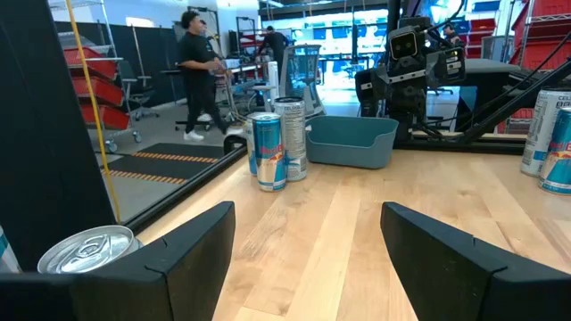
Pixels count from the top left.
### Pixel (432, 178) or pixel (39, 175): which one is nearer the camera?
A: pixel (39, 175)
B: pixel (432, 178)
B

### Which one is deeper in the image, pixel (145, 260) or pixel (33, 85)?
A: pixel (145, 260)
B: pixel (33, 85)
B

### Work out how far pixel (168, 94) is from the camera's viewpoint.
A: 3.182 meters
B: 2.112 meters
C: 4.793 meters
C

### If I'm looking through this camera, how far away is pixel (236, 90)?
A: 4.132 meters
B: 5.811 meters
A

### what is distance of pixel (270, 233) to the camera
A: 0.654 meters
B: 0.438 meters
B

